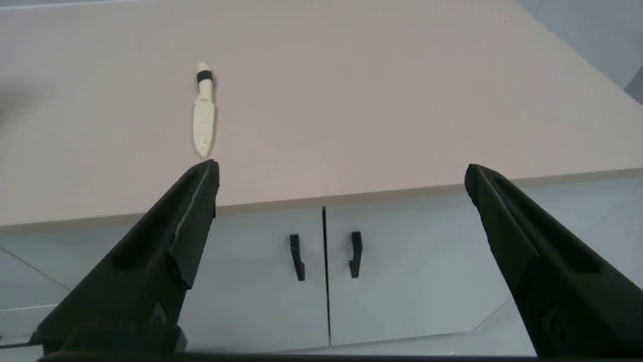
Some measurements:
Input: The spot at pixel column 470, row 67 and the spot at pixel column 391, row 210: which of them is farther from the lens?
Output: The spot at pixel column 470, row 67.
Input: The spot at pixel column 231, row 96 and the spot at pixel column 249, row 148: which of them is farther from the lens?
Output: The spot at pixel column 231, row 96.
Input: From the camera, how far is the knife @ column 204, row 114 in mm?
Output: Approx. 444 mm.
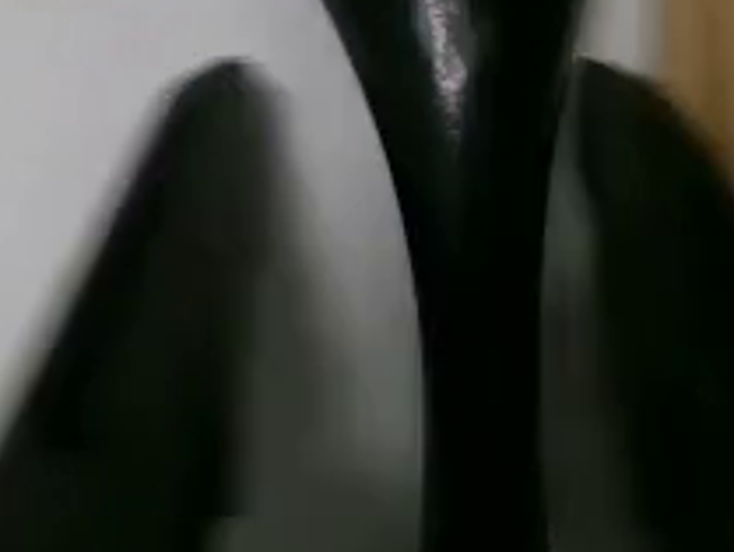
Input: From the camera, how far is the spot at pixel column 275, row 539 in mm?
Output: Approx. 130 mm.
